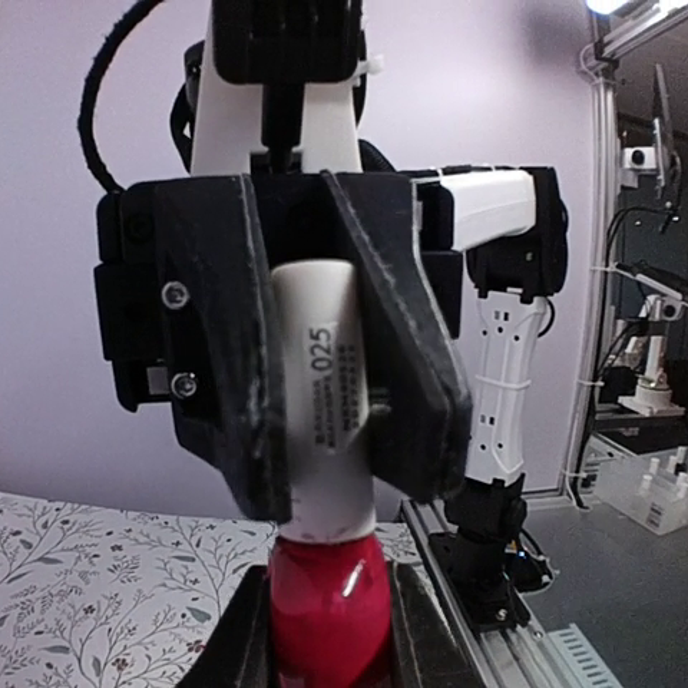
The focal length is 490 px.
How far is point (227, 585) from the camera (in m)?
0.50
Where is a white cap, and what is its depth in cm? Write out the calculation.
Pixel: (314, 290)
Edges: (318, 260), (328, 542)
Size in the image = sqrt((328 - 318)^2 + (542 - 260)^2) = 282 px
Physical size: about 4.2 cm
Depth = focal length * physical size / size in the image = 490 * 4.2 / 282 = 7.3 cm
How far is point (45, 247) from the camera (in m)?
0.64
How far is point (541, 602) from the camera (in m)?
0.47
